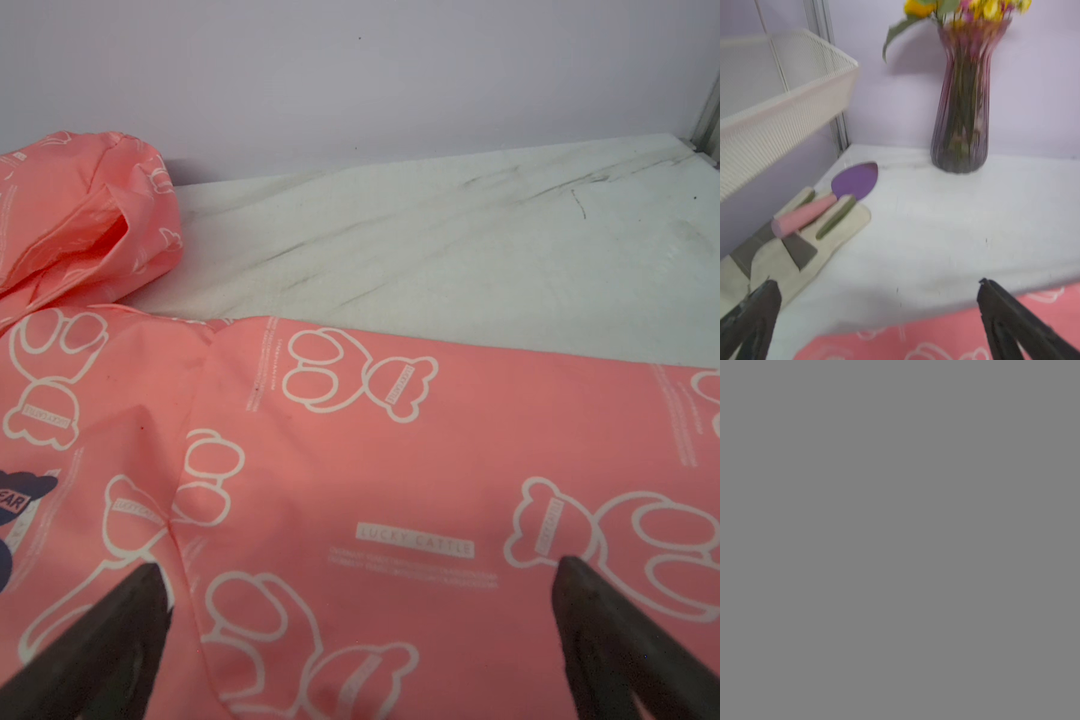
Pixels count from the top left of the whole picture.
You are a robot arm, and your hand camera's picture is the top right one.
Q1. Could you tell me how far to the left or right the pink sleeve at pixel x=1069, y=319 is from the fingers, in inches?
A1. That's 7.0 in to the right.

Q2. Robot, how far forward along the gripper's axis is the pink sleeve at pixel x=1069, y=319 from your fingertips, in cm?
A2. Roughly 5.1 cm ahead of the tips.

